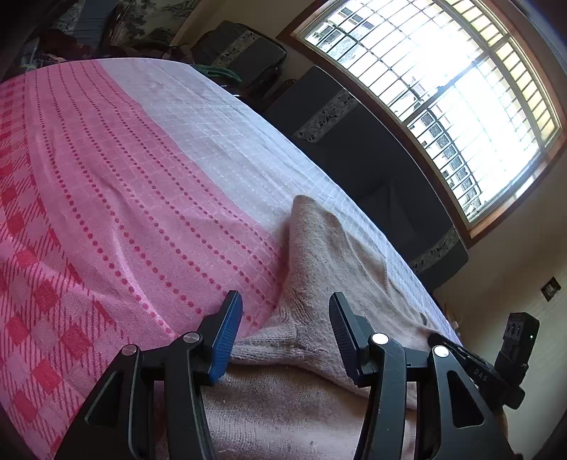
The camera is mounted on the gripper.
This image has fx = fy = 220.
- distance camera pixel (x=297, y=72)
Reply in plain English.
- Somewhere near 104.8 cm.
- Which of pixel (x=388, y=159) or pixel (x=246, y=363) is the shorter distance from the camera? Reply in plain English.
- Pixel (x=246, y=363) is closest.
- Which is the more distant of pixel (x=300, y=244) and pixel (x=376, y=205)? Reply in plain English.
- Pixel (x=376, y=205), it's more distant.
- Camera distance of pixel (x=181, y=76)? Reply in plain English.
- That's 27.8 cm.
- Is pixel (x=288, y=214) at less than 10 cm from the camera?
- No.
